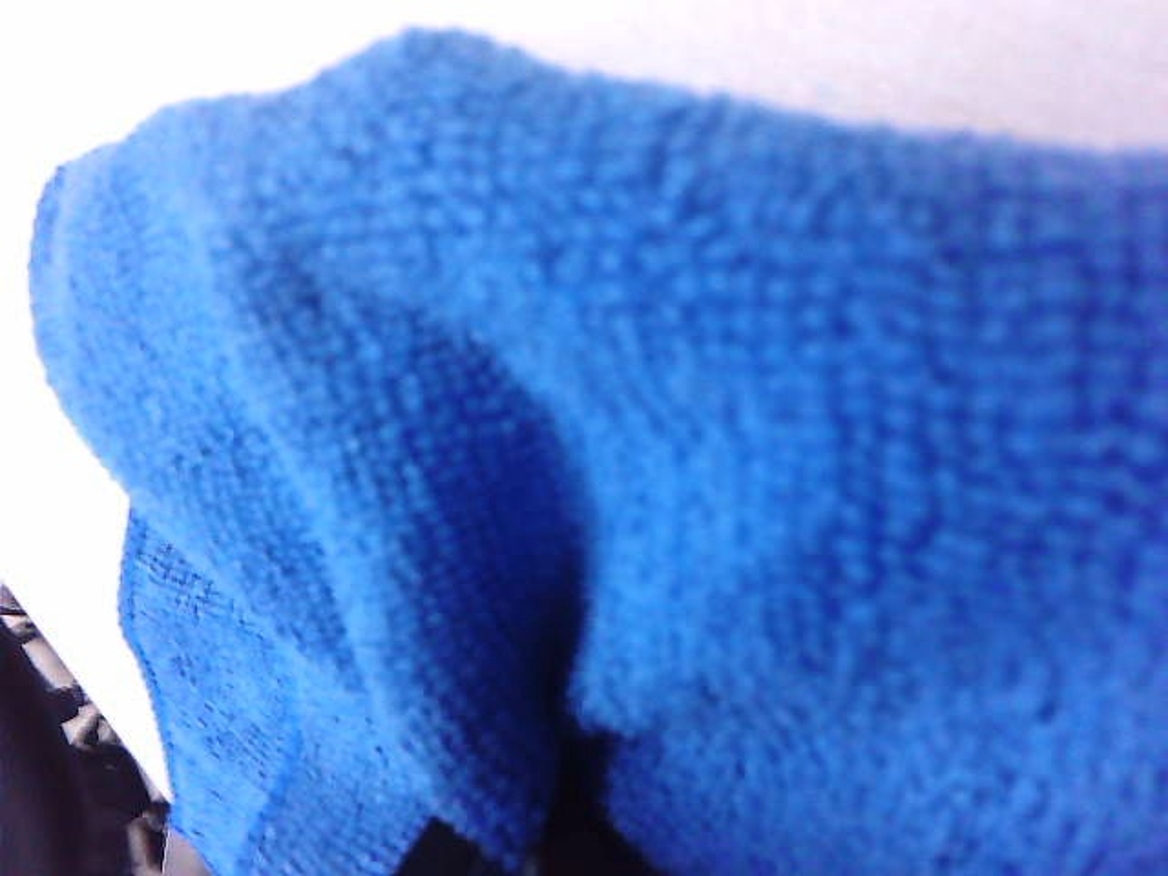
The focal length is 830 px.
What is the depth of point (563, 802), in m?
0.085
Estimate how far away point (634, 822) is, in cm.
8.5
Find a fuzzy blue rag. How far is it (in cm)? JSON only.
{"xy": [730, 457], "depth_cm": 6.7}
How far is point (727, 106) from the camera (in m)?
0.063
